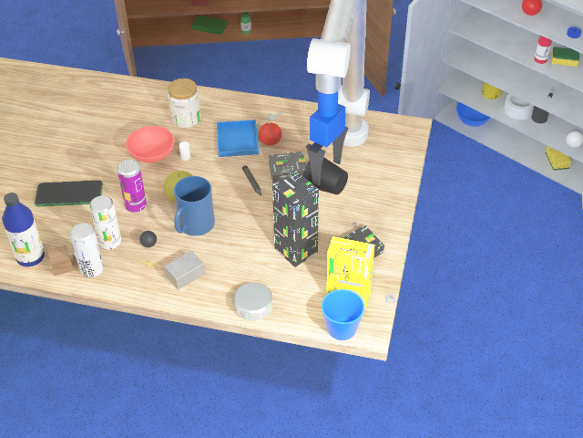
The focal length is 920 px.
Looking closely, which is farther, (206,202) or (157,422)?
(157,422)

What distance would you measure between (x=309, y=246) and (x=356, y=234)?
0.12 metres

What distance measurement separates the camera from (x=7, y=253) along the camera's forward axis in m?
2.15

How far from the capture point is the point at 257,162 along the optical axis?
7.688 ft

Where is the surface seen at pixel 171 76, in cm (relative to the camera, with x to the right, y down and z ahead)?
(-48.6, -57.8, 373.5)

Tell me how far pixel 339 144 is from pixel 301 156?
0.28m

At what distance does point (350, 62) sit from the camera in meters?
2.18

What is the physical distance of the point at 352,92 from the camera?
2259mm

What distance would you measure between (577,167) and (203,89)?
1524 millimetres

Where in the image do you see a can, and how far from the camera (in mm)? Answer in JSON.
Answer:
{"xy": [86, 250], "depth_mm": 2021}

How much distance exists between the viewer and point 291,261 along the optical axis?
2105 mm

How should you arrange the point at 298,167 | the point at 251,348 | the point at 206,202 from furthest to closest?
1. the point at 251,348
2. the point at 298,167
3. the point at 206,202

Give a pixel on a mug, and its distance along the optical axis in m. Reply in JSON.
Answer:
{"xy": [197, 212], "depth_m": 2.118}

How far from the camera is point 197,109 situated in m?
2.41

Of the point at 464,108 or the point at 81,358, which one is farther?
the point at 464,108

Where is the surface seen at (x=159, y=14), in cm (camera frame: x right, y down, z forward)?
(-53.7, -83.5, 375.9)

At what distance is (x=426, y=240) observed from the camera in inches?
123.05

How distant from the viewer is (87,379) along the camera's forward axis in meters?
2.77

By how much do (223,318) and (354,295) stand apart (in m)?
0.29
